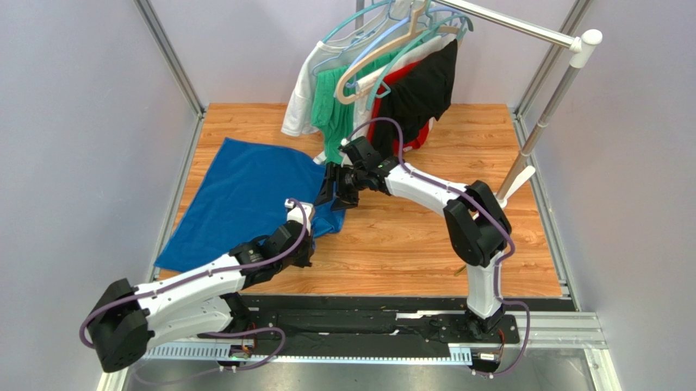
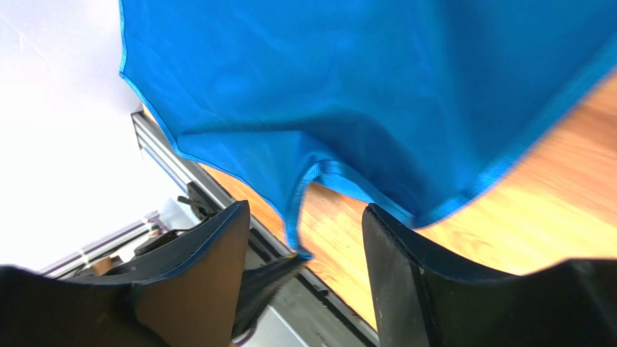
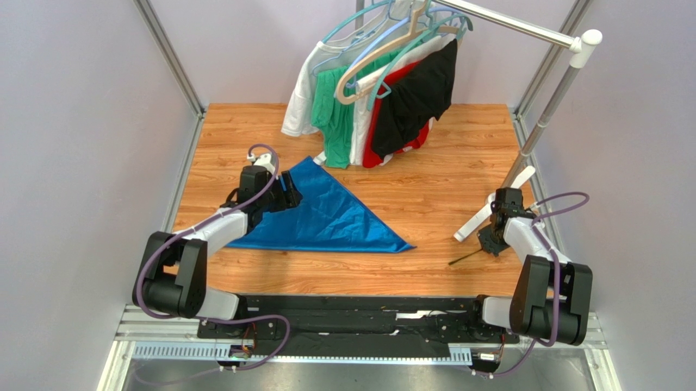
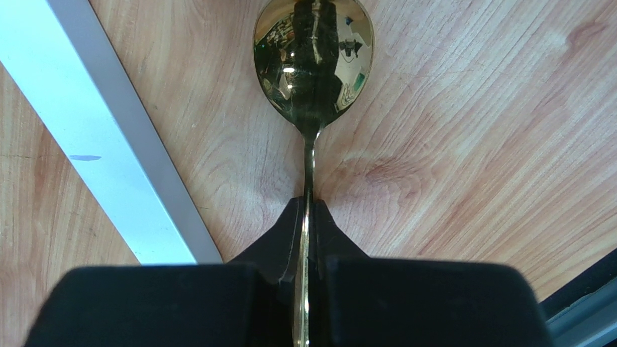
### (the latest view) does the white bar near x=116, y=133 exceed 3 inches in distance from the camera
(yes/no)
yes

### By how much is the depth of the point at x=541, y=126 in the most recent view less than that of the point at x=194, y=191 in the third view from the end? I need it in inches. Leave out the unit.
14.9

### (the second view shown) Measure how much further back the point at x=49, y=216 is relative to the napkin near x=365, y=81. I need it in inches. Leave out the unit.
14.9

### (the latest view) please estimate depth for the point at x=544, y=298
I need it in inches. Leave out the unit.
6.6

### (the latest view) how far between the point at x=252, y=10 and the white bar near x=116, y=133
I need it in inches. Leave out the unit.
2.7

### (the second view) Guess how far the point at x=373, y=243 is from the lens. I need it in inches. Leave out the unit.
4.7

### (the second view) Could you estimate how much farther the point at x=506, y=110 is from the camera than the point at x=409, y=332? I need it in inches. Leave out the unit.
3.2

